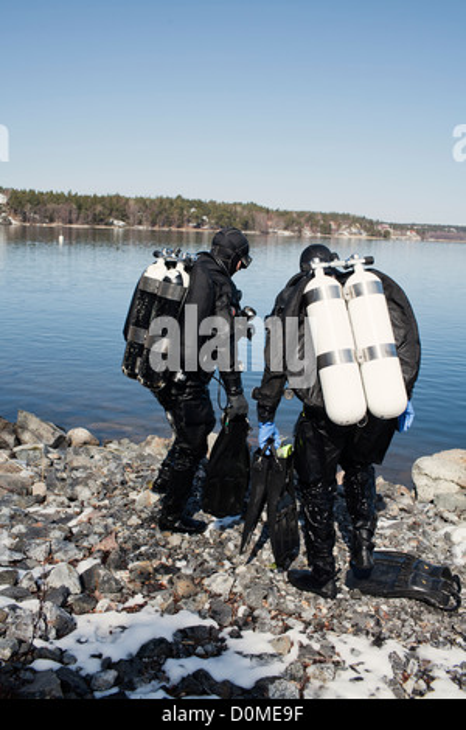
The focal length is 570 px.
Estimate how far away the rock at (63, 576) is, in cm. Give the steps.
Opposite edges: (45, 580), (79, 580)
Actual size: about 24.7 cm
Size in pixels = 79 - 45 = 34 px
Depth = focal length * actual size / size in pixels = 570 * 24.7 / 34 = 414.1 cm
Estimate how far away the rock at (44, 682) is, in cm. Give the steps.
Opposite edges: (20, 691), (62, 691)
Actual size: about 22.2 cm
Size in pixels = 62 - 20 = 42 px
Depth = focal length * actual size / size in pixels = 570 * 22.2 / 42 = 301.3 cm
